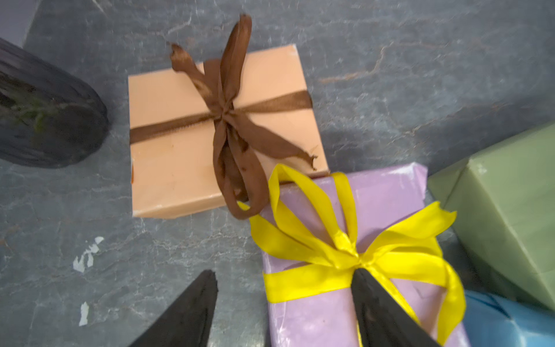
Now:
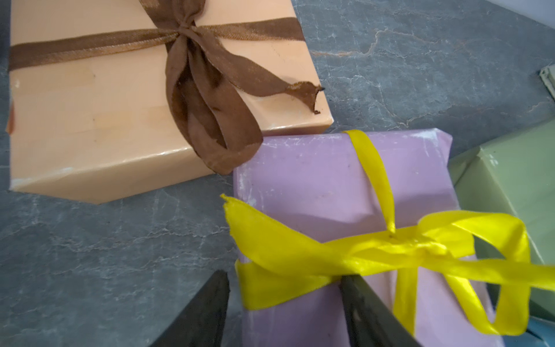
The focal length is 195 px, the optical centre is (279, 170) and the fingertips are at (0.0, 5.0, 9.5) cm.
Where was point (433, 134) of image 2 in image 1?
[409, 168]
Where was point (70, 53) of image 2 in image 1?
[160, 133]
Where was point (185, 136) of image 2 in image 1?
[222, 190]
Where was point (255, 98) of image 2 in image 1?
[271, 158]
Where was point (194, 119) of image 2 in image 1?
[228, 176]
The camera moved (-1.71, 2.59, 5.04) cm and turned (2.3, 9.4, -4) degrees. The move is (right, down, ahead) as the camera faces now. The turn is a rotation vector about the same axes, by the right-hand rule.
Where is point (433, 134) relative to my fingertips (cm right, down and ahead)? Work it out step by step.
In image 1: (409, 168)
Lens distortion: small
Without the rotation = (409, 168) rotated by (-2.3, -9.4, 4) degrees = (367, 183)
Parallax in x = 367 - 433 = -66 px
Pixels from centre = 367 - 279 = 88 px
Depth = (focal length * move right - pixels from centre * move ahead) / parallax = (195 * (-1.71) - 88 * 5.04) / (-66) = (-333.45 - 443.52) / (-66) = -776.97 / (-66) = 11.8 cm
Right of the camera = (x - centre x) * depth / focal length = (433 - 279) * 11.8 / 195 = 9.3 cm
Down from the camera = (y - centre y) * depth / focal length = (134 - 170) * 11.8 / 195 = -2.2 cm
From the fingertips = (right, down, depth) - fingertips = (9.3, -2.2, 11.8) - (0.0, 5.0, 9.5) = (9.3, -7.2, 2.3) cm
Would closing now pinch that exact spot? no
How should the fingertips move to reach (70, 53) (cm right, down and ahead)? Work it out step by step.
In image 1: (160, 133)
Lens distortion: small
Without the rotation = (160, 133) rotated by (-2.3, -9.4, 4) degrees = (115, 127)
Parallax in y = 127 - 53 = 74 px
Pixels from centre = 127 - 170 = -43 px
Depth = (focal length * move down - pixels from centre * move ahead) / parallax = (195 * 2.59 - (-43) * 5.04) / 74 = (505.05 - (-216.72)) / 74 = 721.77 / 74 = 9.8 cm
Right of the camera ~ -10.5 cm
Down from the camera ~ -5.5 cm
From the fingertips = (right, down, depth) - fingertips = (-10.5, -5.5, 9.8) - (0.0, 5.0, 9.5) = (-10.5, -10.5, 0.3) cm
Would closing now pinch that exact spot? no
